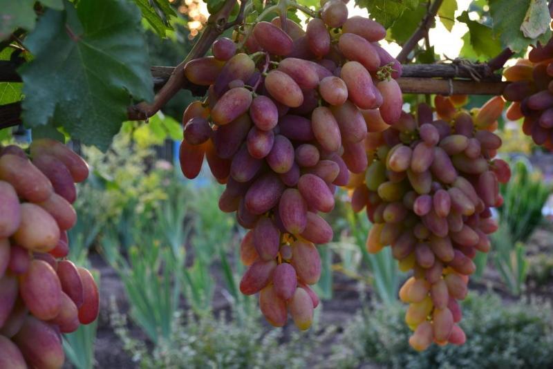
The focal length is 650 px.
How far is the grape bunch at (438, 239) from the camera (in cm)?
75.7
